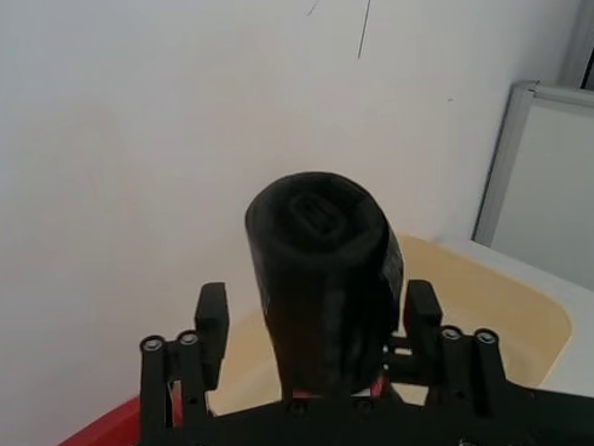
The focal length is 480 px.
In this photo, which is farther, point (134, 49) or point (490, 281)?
point (490, 281)

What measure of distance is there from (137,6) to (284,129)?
165 millimetres

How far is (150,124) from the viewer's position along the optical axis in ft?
1.043

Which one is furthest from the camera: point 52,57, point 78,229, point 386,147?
point 386,147

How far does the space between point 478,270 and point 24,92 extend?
50.9cm

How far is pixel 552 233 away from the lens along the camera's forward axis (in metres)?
0.886

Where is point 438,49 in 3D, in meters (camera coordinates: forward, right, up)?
(0.562, 0.166, 0.203)

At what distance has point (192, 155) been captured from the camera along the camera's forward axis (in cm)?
35.5

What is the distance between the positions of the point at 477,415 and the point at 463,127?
65.7 cm

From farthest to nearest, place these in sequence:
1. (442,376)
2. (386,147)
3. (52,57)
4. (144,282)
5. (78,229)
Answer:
1. (386,147)
2. (144,282)
3. (78,229)
4. (52,57)
5. (442,376)

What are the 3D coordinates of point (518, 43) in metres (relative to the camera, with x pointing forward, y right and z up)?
(0.767, 0.356, 0.289)

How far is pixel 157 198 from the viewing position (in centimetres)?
34.7

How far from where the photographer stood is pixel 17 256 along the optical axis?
28.4cm

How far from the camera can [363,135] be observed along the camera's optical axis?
51.2 centimetres

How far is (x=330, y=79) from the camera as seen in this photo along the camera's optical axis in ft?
1.418

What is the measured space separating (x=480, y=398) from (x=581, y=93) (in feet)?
2.701

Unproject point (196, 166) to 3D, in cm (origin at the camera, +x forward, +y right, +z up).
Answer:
(36.3, -7.5, 4.2)

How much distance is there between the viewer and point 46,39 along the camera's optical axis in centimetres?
25.2

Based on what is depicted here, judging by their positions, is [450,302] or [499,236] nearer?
[450,302]

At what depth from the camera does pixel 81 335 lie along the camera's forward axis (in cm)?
33.9

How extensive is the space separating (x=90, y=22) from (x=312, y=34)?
18.3cm

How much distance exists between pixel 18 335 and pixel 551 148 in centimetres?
86.1

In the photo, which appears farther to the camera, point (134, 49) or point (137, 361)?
point (137, 361)
